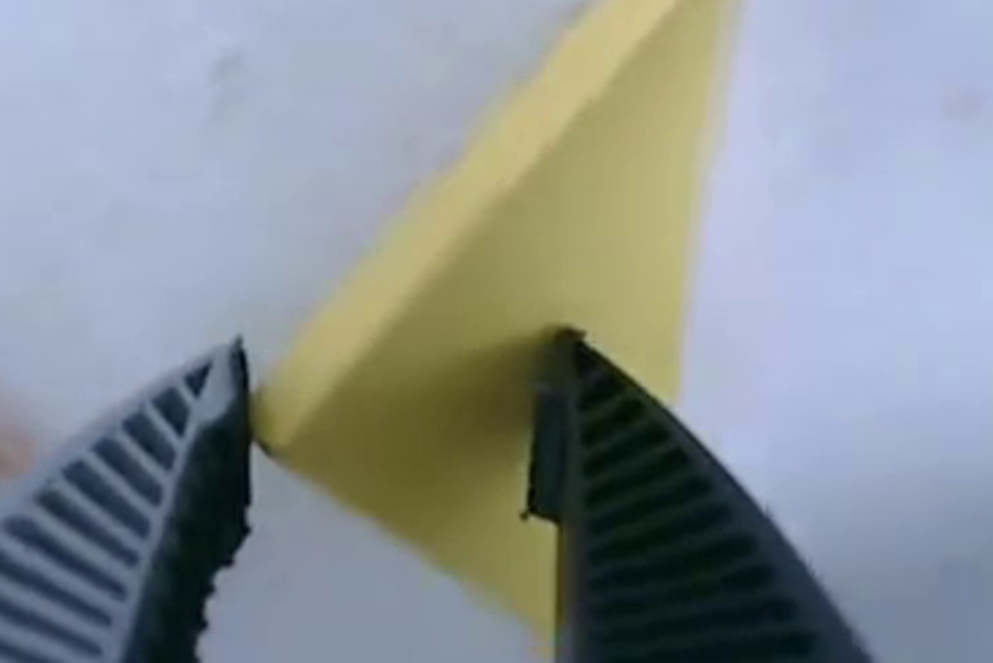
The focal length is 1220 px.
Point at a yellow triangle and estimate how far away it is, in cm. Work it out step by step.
Location: (396, 401)
Edge pixels: (393, 528), (732, 15)
Apparent span = √((732 - 393)² + (528 - 15)²) = 615 px
Real span ≈ 6.0 cm
Depth = focal length · real span / apparent span = 1220 · 6.0 / 615 = 11.9 cm
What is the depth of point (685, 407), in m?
0.134
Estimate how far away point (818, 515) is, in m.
0.139
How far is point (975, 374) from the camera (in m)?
0.131
